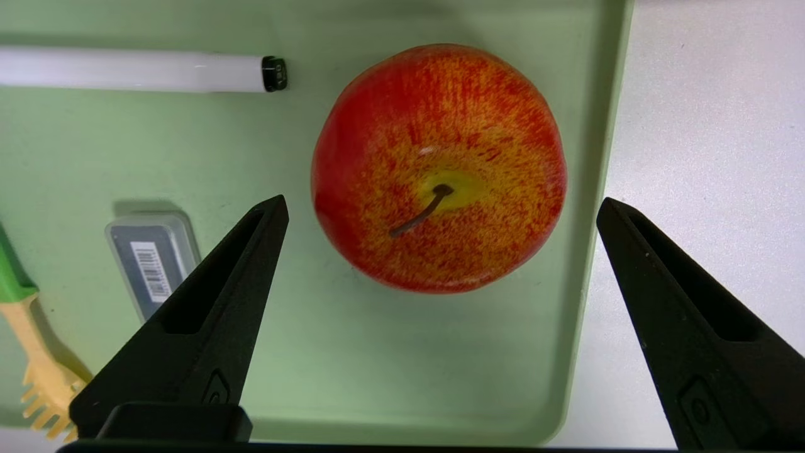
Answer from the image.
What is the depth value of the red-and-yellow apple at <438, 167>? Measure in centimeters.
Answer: around 10.7 centimeters
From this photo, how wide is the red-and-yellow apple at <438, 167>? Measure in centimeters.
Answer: around 7.2 centimeters
